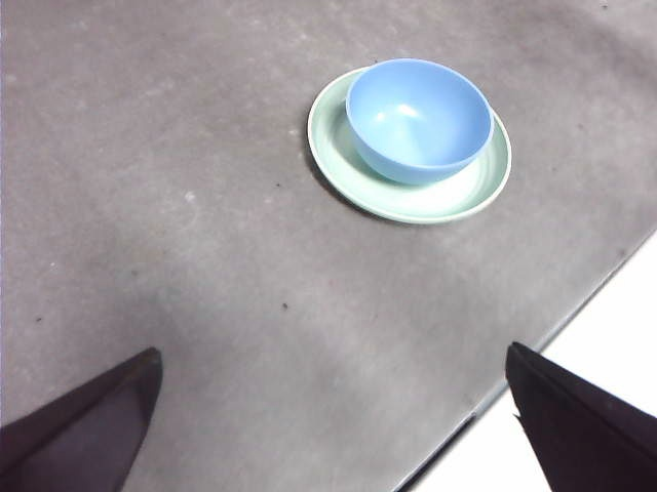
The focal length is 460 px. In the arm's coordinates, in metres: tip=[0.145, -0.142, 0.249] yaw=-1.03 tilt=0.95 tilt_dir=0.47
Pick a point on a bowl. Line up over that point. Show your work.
Bowl: pixel (418, 119)
Spot straight below the gripper: (308, 481)
Gap right in the picture ~ 0.105 m
Gap up in the picture ~ 0.338 m
Picture right, in the arm's axes = (cos(yaw), sin(yaw)) = (cos(-1.03), sin(-1.03)) = (0.515, -0.857)
Picture up, in the arm's axes = (-sin(yaw), cos(yaw)) = (0.857, 0.515)
Move = gap right * picture right + gap up * picture up = 0.105 * (0.515, -0.857) + 0.338 * (0.857, 0.515) = (0.344, 0.084) m
New position = tip + move = (0.145, -0.142) + (0.344, 0.084) = (0.489, -0.058) m
Distance to move = sqrt(0.344**2 + 0.084**2) = 0.354 m
Already lined up (within 0.02 m)? 0.354 >= 0.02, so no
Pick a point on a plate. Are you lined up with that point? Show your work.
Plate: pixel (453, 199)
Spot straight below the gripper: (308, 481)
Gap right in the picture ~ 0.132 m
Gap up in the picture ~ 0.243 m
Picture right, in the arm's axes = (cos(yaw), sin(yaw)) = (cos(-1.03), sin(-1.03)) = (0.515, -0.857)
Picture up, in the arm's axes = (-sin(yaw), cos(yaw)) = (0.857, 0.515)
Move = gap right * picture right + gap up * picture up = 0.132 * (0.515, -0.857) + 0.243 * (0.857, 0.515) = (0.276, 0.012) m
New position = tip + move = (0.145, -0.142) + (0.276, 0.012) = (0.421, -0.130) m
Distance to move = sqrt(0.276**2 + 0.012**2) = 0.276 m
Lined up (within 0.02 m)? 0.276 >= 0.02, so no
